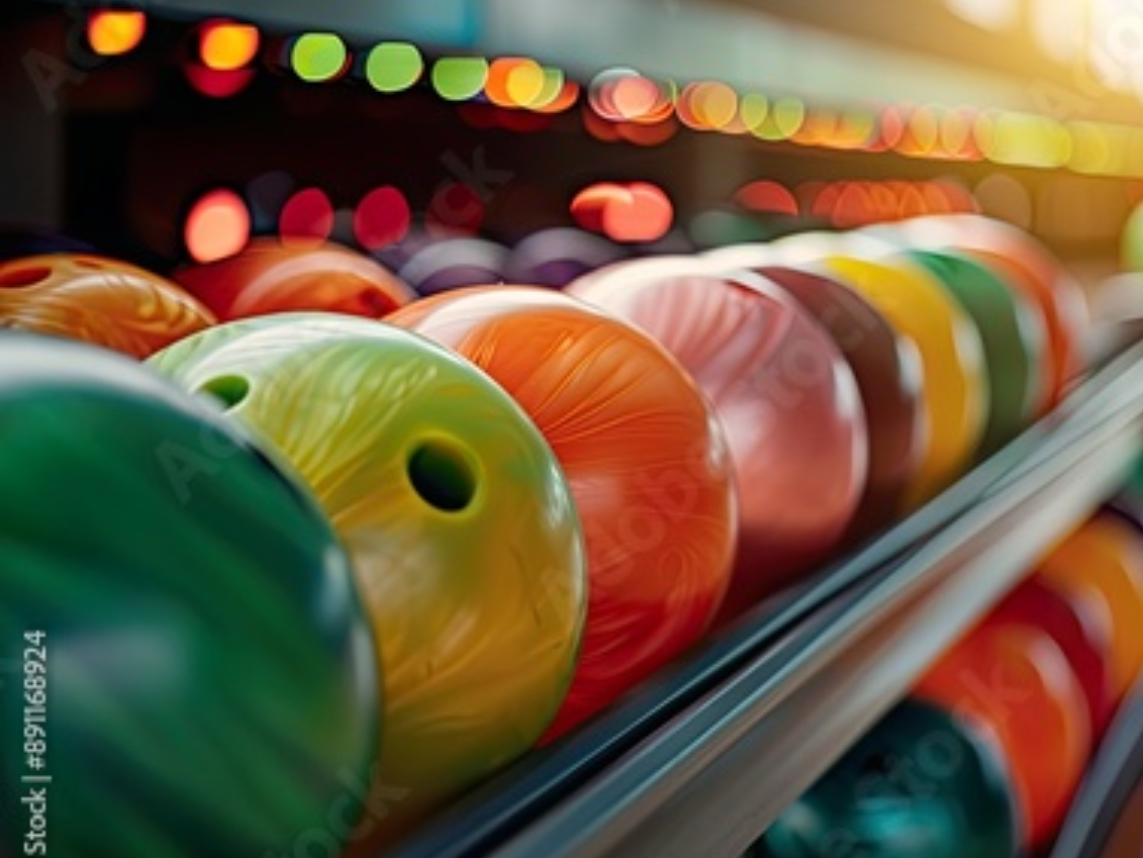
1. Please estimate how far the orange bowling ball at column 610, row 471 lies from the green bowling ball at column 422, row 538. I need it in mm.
220 mm
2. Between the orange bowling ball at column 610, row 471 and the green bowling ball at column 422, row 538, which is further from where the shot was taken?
the orange bowling ball
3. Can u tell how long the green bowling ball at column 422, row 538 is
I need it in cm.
19.5 cm
